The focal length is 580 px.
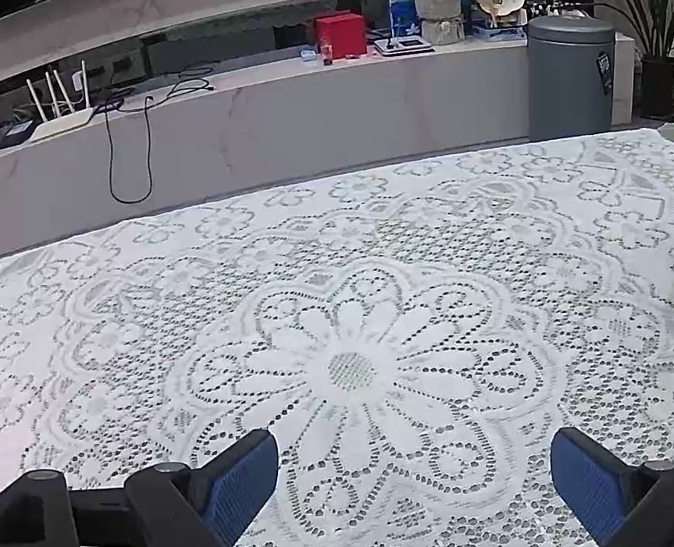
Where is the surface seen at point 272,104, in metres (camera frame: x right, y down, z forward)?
(-0.189, -0.474, 1.584)

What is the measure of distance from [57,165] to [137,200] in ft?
0.890

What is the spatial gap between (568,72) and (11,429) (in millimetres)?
1515

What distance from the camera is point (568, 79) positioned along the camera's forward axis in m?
1.435

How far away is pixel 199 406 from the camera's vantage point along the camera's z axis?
1.173 ft

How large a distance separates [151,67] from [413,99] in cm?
85.3

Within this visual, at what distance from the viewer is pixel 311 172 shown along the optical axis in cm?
171.3

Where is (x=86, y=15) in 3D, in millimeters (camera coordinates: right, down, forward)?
(-808, -805, 1586)

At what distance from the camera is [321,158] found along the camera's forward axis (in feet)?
5.541

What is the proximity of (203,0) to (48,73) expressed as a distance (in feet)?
1.760

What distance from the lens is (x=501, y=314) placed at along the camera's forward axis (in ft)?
1.272

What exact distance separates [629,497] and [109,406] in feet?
1.155

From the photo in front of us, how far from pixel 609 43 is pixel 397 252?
1.280 m

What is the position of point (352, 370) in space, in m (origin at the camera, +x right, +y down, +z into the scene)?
(0.009, 0.061, 0.363)

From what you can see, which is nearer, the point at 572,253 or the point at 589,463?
the point at 589,463

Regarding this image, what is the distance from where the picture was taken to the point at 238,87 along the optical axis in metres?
1.554

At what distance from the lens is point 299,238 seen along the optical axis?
524 mm

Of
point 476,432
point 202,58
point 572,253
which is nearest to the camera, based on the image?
point 476,432

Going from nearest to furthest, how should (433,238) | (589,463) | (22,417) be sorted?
(589,463), (22,417), (433,238)

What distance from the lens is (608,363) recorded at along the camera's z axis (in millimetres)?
328

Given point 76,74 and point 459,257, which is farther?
point 76,74

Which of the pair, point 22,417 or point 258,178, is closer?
point 22,417

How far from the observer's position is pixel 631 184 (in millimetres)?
523
